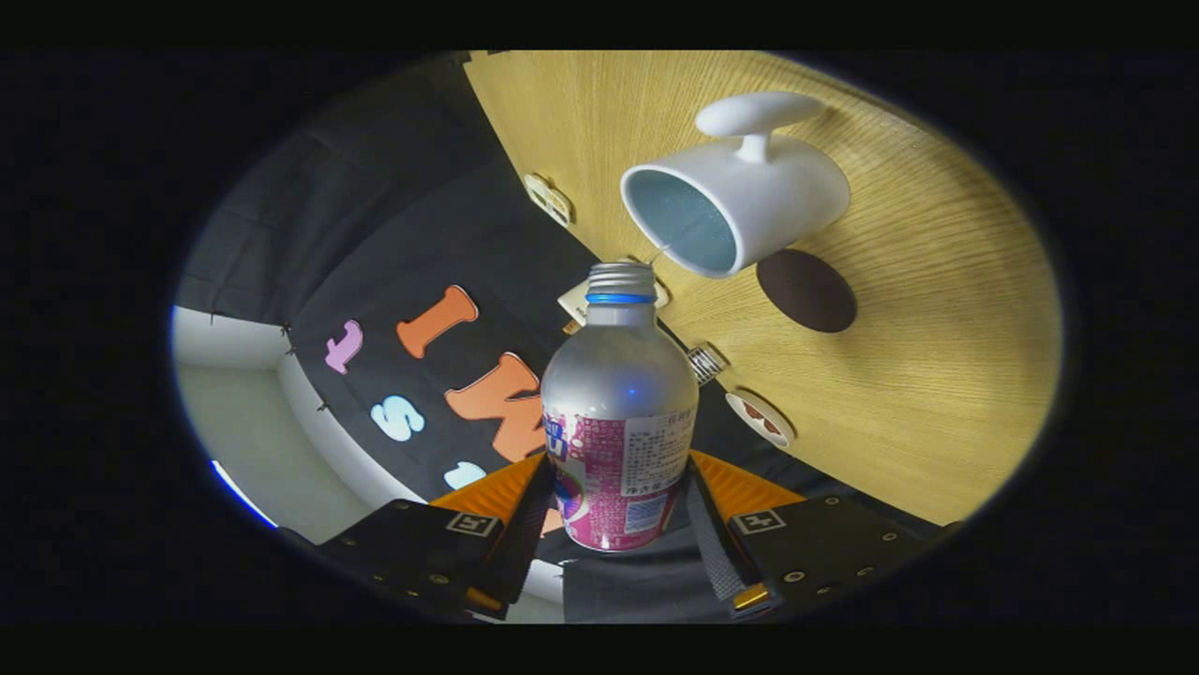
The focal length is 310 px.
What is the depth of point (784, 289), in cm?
23.7
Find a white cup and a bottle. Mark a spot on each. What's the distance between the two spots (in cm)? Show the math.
White cup: pixel (731, 198), depth: about 9.7 cm
Bottle: pixel (618, 382), depth: about 10.1 cm
Offset in the image plane: about 9.1 cm
Depth offset = 10.1 - 9.7 = 0.4 cm
Straight-line distance = sqrt(offset in the image plane^2 + depth offset^2) = sqrt(9.1^2 + 0.4^2) = 9.1 cm
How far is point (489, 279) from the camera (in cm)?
84.7
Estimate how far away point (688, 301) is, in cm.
48.7
